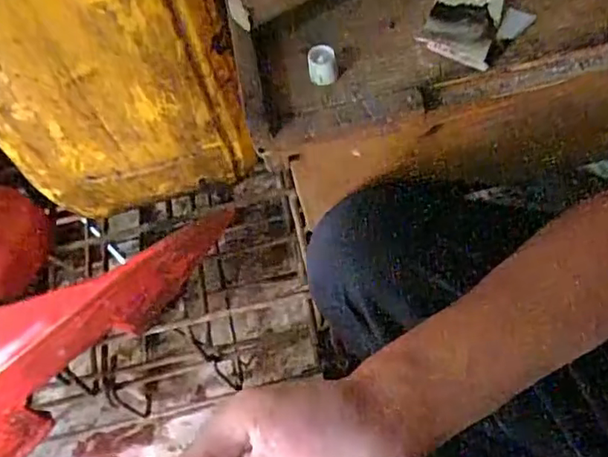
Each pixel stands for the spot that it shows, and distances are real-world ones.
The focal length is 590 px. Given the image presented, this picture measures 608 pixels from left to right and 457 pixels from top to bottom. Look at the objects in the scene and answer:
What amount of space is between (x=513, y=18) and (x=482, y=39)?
2.8 cm

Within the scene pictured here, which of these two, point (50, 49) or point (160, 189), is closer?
point (50, 49)

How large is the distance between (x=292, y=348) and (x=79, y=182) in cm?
32.7

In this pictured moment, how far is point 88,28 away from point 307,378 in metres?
0.468

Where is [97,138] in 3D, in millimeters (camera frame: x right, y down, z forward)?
(-172, -75, 515)

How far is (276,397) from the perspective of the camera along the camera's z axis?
0.856ft

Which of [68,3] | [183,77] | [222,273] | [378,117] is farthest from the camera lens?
[222,273]

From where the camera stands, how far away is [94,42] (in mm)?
437

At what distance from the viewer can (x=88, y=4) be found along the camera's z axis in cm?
41.2

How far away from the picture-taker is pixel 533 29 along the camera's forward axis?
361 mm

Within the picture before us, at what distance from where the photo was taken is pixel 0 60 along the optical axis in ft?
1.436

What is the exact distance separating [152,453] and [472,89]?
568mm

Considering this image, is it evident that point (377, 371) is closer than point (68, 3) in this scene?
Yes

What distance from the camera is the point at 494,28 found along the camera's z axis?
363 mm

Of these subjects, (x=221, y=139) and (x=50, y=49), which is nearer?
(x=50, y=49)

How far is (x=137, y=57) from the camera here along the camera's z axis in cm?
45.6

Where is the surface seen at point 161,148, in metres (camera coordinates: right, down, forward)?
(-0.125, -0.071, 0.541)

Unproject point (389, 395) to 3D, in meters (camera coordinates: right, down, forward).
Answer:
(0.041, 0.079, 0.277)

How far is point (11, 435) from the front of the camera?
51.9 centimetres

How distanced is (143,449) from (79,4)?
51.1 cm

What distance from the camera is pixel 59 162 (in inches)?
21.16

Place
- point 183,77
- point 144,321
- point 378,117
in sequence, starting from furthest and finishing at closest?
point 144,321
point 183,77
point 378,117

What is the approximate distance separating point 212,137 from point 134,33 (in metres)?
0.134
